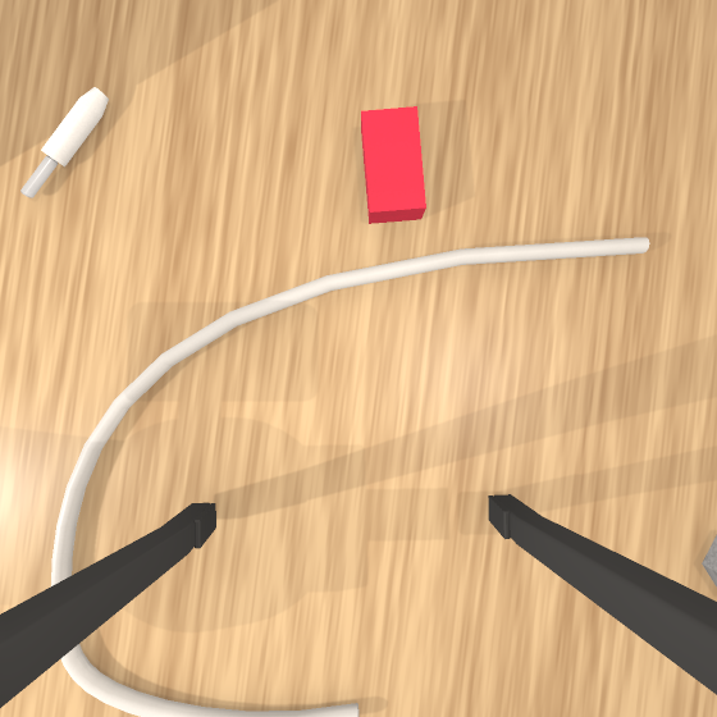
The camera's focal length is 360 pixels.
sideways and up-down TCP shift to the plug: 0.110 metres left and 0.145 metres up.
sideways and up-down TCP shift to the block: 0.015 metres right and 0.132 metres up.
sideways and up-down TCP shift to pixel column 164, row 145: 0.077 metres left and 0.146 metres up.
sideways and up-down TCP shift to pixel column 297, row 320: 0.022 metres left and 0.075 metres up.
